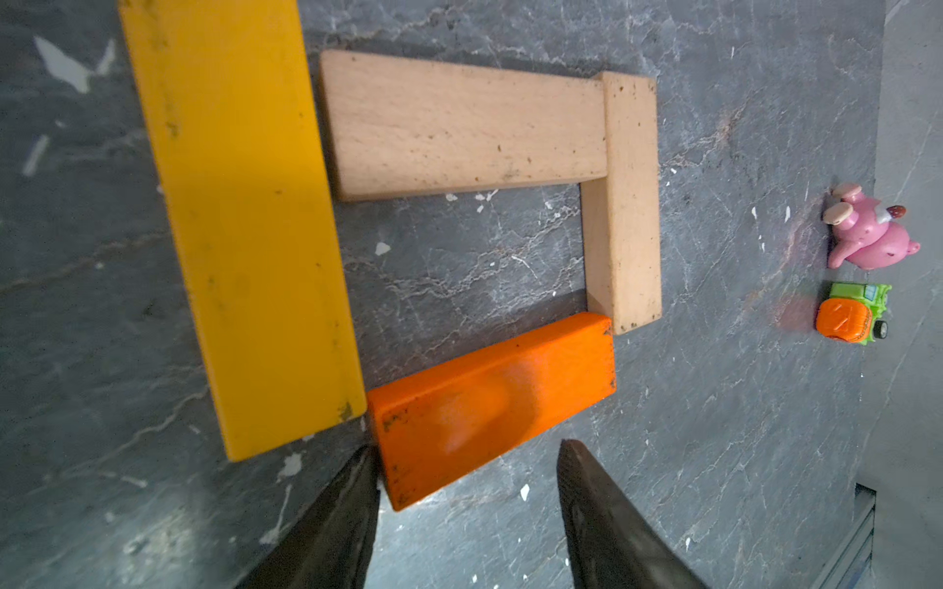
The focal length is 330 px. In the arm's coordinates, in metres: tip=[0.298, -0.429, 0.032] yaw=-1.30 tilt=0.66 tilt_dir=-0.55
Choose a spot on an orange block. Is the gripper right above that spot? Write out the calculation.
Orange block: at (490, 398)
Where the gripper would land: (466, 463)
Error right in the image ≈ 0.009 m
Error up in the image ≈ 0.016 m
Image right, in the arm's axes = (cos(yaw), sin(yaw)) = (cos(-1.30), sin(-1.30)) = (0.267, -0.964)
Image up, in the arm's axes = (-sin(yaw), cos(yaw)) = (0.964, 0.267)
Move = error right × image right + error up × image up = 0.009 × (0.267, -0.964) + 0.016 × (0.964, 0.267) = (0.018, -0.004) m
New position = tip + move = (0.298, -0.429) + (0.018, -0.004) = (0.316, -0.433) m
Distance to move = √(0.018² + (-0.004)²) = 0.018 m
Lined up (within 0.02 m)? 0.018 < 0.02, so yes
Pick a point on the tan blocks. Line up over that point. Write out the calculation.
Tan blocks: at (458, 127)
Where the gripper would land: (466, 463)
Error right in the image ≈ -0.004 m
Error up in the image ≈ 0.089 m
Image right, in the arm's axes = (cos(yaw), sin(yaw)) = (cos(-1.30), sin(-1.30)) = (0.267, -0.964)
Image up, in the arm's axes = (-sin(yaw), cos(yaw)) = (0.964, 0.267)
Move = error right × image right + error up × image up = -0.004 × (0.267, -0.964) + 0.089 × (0.964, 0.267) = (0.085, 0.028) m
New position = tip + move = (0.298, -0.429) + (0.085, 0.028) = (0.383, -0.401) m
Distance to move = √(0.085² + 0.028²) = 0.089 m
Lined up before moving (within 0.02 m)? 0.089 ≥ 0.02, so no
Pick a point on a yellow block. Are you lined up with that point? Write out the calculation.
Yellow block: at (240, 229)
Where the gripper would land: (466, 463)
Error right in the image ≈ -0.053 m
Error up in the image ≈ 0.061 m
Image right, in the arm's axes = (cos(yaw), sin(yaw)) = (cos(-1.30), sin(-1.30)) = (0.267, -0.964)
Image up, in the arm's axes = (-sin(yaw), cos(yaw)) = (0.964, 0.267)
Move = error right × image right + error up × image up = -0.053 × (0.267, -0.964) + 0.061 × (0.964, 0.267) = (0.045, 0.067) m
New position = tip + move = (0.298, -0.429) + (0.045, 0.067) = (0.343, -0.362) m
Distance to move = √(0.045² + 0.067²) = 0.081 m
Lined up (within 0.02 m)? 0.081 ≥ 0.02, so no
